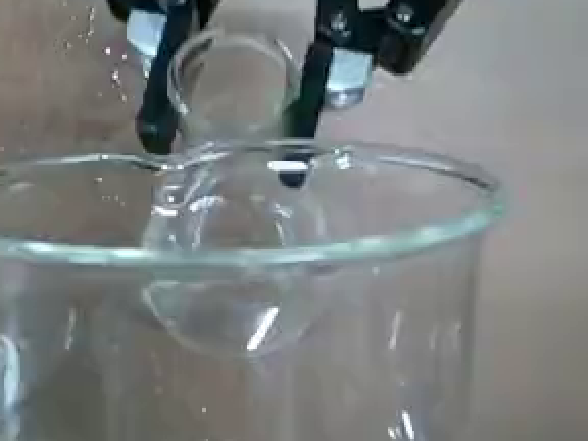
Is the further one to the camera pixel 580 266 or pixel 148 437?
pixel 580 266

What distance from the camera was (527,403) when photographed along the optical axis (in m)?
0.393

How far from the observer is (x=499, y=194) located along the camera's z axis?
366mm

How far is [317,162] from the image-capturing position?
0.313 metres

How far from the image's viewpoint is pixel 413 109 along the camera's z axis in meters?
0.458

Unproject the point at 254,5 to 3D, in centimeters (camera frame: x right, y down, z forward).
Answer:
(-2.4, -12.8, 47.3)

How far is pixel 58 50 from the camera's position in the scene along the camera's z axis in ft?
1.430

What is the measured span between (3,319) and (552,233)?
1.062ft

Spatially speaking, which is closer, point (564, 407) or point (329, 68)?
point (329, 68)

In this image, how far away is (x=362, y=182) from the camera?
33.0 centimetres

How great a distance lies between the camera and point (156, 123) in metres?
0.276

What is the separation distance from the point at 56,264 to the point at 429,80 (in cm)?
32.2

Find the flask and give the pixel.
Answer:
[223,86]

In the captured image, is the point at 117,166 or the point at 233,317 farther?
the point at 117,166

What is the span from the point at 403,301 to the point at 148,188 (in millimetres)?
157

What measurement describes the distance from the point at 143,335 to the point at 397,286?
9.6 cm

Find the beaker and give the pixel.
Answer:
(203, 403)

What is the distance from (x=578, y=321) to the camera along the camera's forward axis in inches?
16.45

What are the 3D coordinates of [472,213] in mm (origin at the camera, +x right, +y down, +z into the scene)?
(74, -3, 332)
